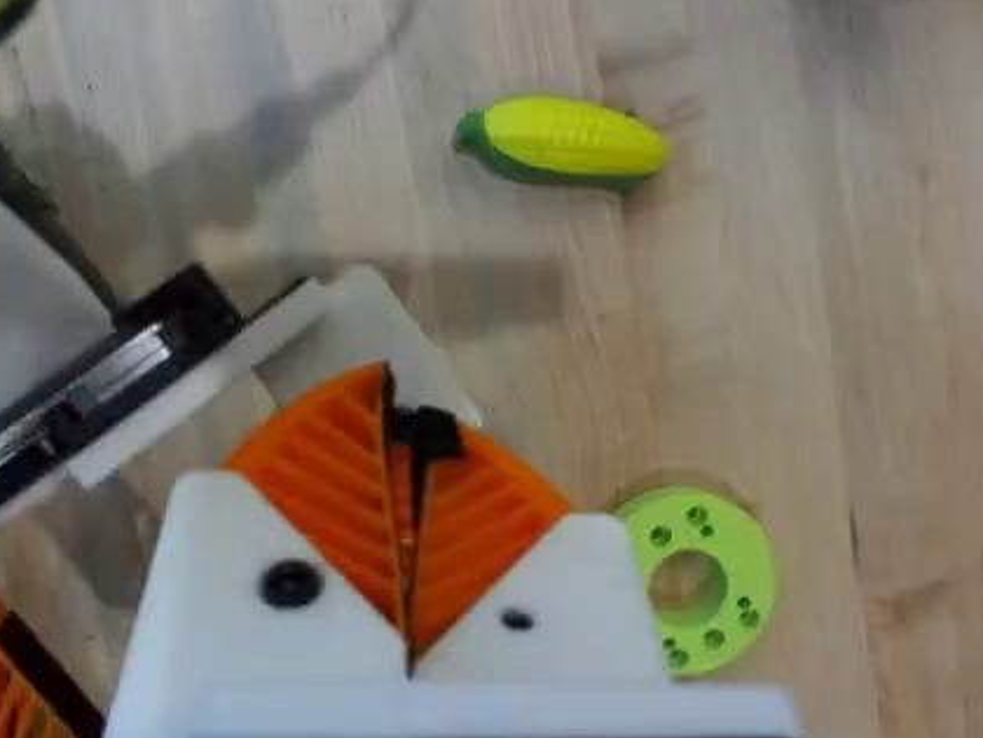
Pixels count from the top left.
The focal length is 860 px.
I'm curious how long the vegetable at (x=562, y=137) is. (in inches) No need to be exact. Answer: 4 in.
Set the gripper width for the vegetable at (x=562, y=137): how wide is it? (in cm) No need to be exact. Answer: 4 cm.
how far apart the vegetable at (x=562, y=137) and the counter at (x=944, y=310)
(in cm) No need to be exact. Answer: 21 cm.
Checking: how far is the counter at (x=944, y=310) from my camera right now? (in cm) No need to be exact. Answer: 41 cm.
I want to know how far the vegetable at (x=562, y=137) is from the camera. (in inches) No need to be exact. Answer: 14 in.
